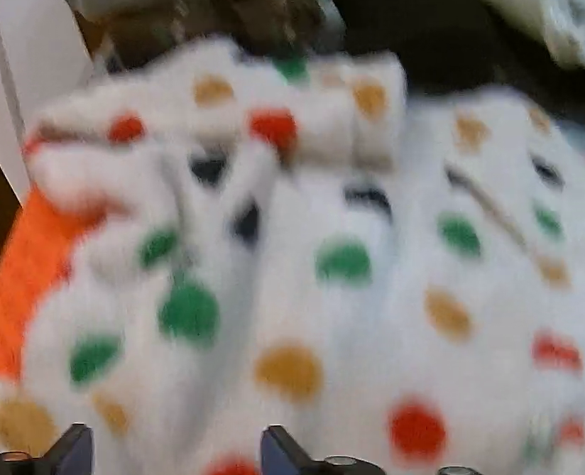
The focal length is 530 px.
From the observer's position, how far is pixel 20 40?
1.143 metres

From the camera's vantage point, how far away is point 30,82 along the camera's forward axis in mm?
1231

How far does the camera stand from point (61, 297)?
28.6cm

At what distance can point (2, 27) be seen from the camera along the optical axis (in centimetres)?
111.1

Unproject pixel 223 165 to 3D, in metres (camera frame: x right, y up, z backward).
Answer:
(-0.048, 0.051, -0.374)

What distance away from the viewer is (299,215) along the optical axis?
13.76 inches

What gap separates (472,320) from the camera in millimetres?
321

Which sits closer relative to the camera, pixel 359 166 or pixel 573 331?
pixel 573 331

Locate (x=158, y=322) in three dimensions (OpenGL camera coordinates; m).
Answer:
(-0.067, -0.043, -0.259)

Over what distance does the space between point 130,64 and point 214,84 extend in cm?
11.5

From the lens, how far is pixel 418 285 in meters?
0.317

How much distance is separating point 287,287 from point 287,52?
305mm

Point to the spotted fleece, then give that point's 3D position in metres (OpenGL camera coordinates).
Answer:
(327, 311), at (0.020, -0.040, -0.289)

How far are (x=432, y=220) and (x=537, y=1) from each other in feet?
1.137

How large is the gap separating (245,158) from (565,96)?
45.7cm

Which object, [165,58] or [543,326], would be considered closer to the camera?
[543,326]

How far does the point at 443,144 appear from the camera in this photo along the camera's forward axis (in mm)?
465

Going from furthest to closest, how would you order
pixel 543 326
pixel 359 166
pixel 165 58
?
pixel 165 58, pixel 359 166, pixel 543 326
